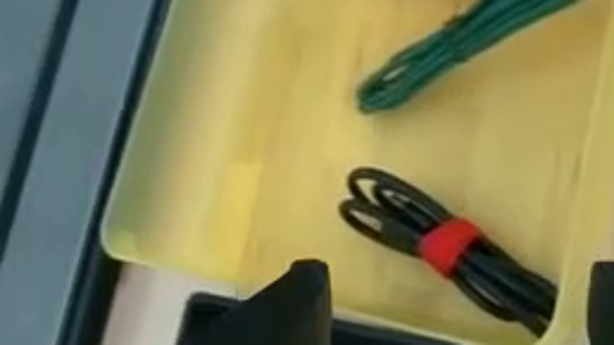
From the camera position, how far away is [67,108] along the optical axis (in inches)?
79.94

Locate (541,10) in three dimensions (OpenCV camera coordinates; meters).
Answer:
(0.105, -0.073, 0.336)

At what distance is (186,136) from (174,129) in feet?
0.048

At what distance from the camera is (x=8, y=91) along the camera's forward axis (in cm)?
219.5

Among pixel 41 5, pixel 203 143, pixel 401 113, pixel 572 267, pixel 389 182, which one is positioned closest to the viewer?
pixel 572 267

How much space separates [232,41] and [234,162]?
0.079 metres

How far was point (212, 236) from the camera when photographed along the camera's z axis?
18.39 inches

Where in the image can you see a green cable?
(491, 13)

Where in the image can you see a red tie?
(448, 253)

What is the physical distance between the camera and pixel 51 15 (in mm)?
2185

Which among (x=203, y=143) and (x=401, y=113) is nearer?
(x=401, y=113)

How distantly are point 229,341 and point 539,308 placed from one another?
0.878 ft

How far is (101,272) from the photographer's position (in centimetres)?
50.3

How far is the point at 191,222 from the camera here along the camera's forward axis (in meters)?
0.474

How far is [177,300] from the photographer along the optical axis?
473 mm

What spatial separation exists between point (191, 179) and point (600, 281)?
399mm

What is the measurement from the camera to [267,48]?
1.601 feet

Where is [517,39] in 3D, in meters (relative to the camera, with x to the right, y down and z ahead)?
(0.109, -0.069, 0.390)

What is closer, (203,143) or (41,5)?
(203,143)
